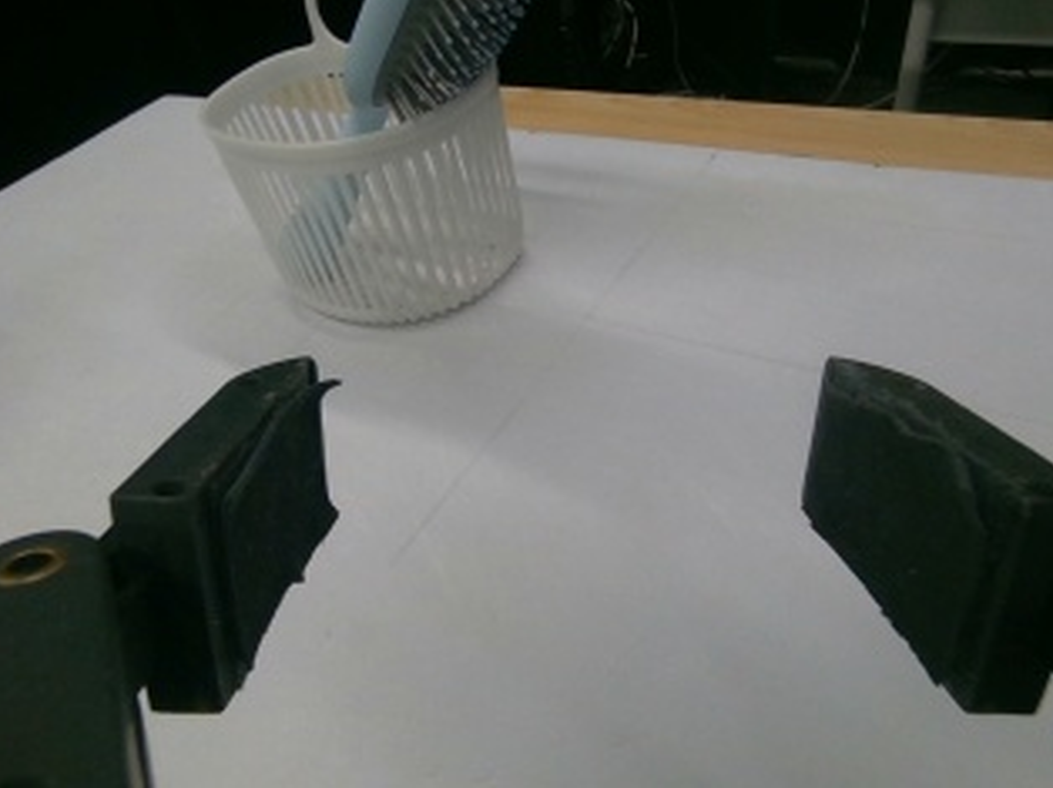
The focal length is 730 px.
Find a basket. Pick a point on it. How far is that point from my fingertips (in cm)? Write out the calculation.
Where the fingertips would meet: at (565, 441), depth: about 11.2 cm
Basket: at (383, 209), depth: about 28.4 cm
Ahead = object depth - fingertip depth = 28.4 - 11.2 = 17.2 cm
Right of the fingertips: about -5.7 cm
Down from the fingertips: about -7.8 cm
Distance = sqrt(ahead^2 + right^2 + down^2) = sqrt(17.2^2 + (-5.7)^2 + (-7.8)^2) = 19.7 cm
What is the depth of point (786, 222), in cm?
33.3
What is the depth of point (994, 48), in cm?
168.9
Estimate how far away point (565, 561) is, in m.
0.227
